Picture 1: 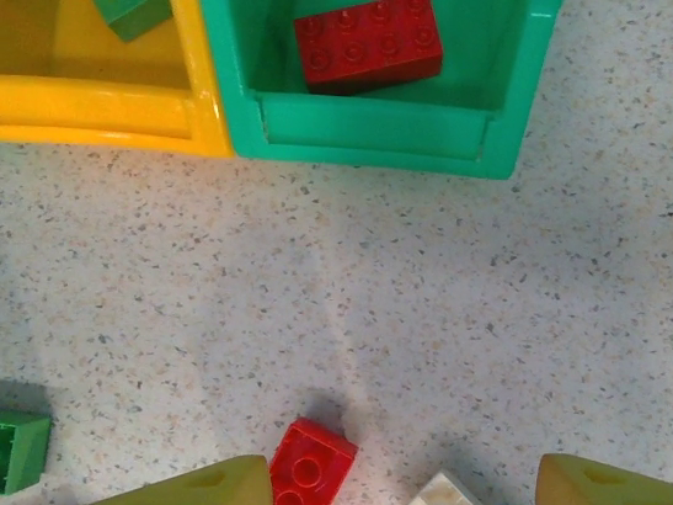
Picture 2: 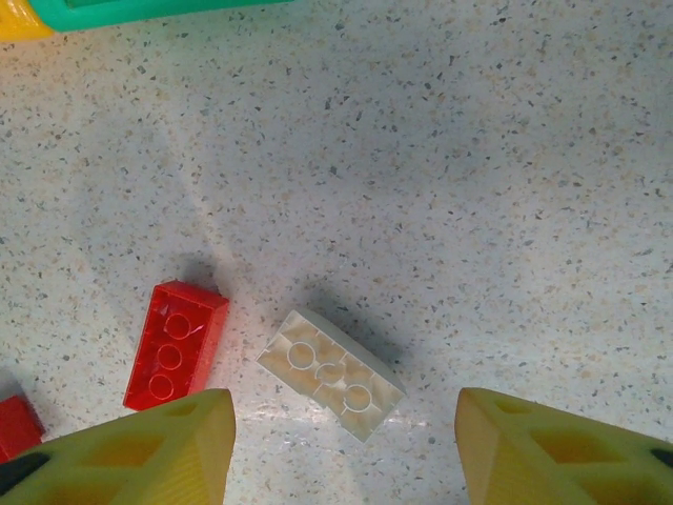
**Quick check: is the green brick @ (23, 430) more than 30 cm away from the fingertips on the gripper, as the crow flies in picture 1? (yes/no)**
No

